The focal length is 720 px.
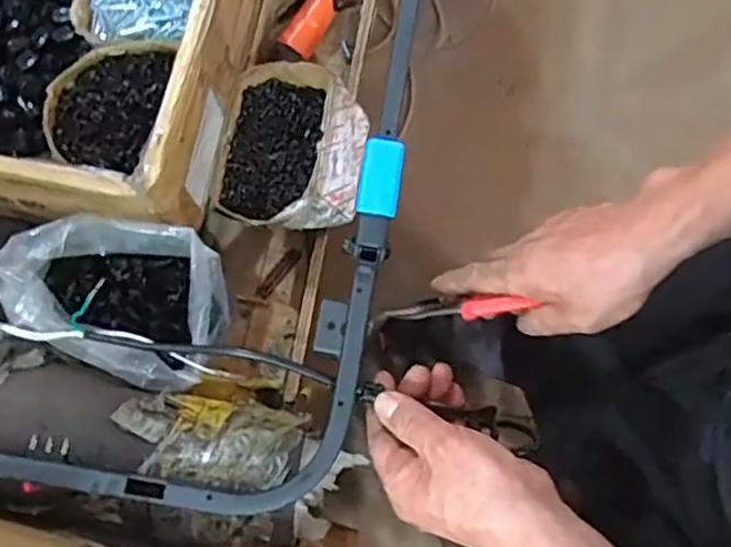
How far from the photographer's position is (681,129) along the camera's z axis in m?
1.646

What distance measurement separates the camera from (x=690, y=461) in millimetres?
541

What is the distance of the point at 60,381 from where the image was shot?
1.833ft

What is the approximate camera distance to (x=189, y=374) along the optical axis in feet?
1.909

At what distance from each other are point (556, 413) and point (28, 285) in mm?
670

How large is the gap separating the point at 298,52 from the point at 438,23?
793 millimetres

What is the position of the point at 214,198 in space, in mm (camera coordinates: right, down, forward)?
(-155, -78, 730)

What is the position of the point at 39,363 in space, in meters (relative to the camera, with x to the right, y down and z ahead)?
(-0.259, 0.071, 0.568)

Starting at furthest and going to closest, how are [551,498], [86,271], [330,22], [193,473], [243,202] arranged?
[330,22]
[243,202]
[86,271]
[193,473]
[551,498]

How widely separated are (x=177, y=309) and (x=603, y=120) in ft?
4.154

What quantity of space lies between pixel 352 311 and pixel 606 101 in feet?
4.277

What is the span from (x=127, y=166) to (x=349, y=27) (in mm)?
320

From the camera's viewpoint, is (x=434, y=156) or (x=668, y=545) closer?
(x=668, y=545)

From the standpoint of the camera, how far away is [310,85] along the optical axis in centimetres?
76.5

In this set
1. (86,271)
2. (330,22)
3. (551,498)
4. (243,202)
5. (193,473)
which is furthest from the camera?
(330,22)

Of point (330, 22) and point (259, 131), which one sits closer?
point (259, 131)

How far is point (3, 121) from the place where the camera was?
0.734 meters

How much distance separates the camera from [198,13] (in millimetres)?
606

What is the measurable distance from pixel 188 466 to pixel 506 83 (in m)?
1.273

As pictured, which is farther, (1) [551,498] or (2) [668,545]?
(2) [668,545]

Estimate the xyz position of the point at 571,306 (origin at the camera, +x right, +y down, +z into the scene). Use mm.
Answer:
(139, 22, 488)

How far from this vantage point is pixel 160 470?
514 millimetres

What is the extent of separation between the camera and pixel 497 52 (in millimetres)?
1515
